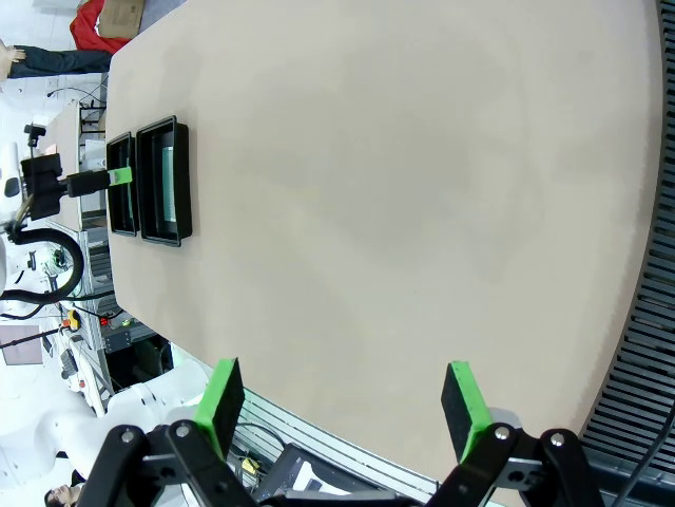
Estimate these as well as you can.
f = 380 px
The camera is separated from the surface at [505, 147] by 10.4 inches.
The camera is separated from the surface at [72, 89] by 96.7 inches.
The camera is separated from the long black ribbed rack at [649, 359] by 7.8 inches.
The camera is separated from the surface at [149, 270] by 25.7 inches.
